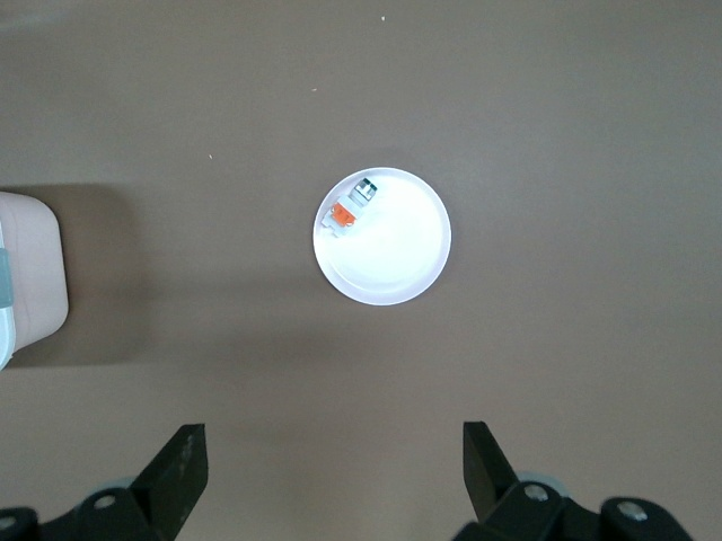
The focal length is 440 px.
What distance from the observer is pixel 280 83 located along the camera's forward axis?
1.912ft

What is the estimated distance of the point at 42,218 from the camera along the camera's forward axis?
1.854ft

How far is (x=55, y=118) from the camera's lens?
59.3 cm

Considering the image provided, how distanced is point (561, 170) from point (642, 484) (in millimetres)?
474

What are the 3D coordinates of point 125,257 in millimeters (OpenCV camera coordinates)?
(-336, -21, 613)

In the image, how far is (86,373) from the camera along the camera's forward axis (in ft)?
2.076

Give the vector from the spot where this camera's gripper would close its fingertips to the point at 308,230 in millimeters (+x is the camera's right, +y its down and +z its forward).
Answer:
(-65, -118, 440)

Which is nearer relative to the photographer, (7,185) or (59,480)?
(7,185)

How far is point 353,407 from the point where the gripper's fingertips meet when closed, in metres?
0.486

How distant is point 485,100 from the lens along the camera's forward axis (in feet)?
1.905

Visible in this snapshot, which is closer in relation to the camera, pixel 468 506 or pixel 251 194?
pixel 251 194

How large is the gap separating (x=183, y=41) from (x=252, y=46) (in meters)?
0.093

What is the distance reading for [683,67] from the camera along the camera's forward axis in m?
0.571

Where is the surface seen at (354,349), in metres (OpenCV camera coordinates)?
(-0.013, 0.110, 0.621)

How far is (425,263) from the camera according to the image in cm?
59.8

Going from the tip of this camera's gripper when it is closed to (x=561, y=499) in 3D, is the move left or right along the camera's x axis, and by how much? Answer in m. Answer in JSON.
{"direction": "right", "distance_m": 0.058}

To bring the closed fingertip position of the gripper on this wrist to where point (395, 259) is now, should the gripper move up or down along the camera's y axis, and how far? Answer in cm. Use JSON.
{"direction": "up", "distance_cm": 7.7}

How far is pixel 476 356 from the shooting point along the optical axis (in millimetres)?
619

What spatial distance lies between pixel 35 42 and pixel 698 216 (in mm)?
929

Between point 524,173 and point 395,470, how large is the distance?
1.518 feet

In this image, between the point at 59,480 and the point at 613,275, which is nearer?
the point at 613,275

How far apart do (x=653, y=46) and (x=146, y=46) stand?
67.3 centimetres

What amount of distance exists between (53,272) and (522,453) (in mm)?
700

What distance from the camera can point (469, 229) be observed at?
600mm

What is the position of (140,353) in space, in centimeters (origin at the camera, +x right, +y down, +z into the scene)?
(-32.3, 11.7, 62.8)
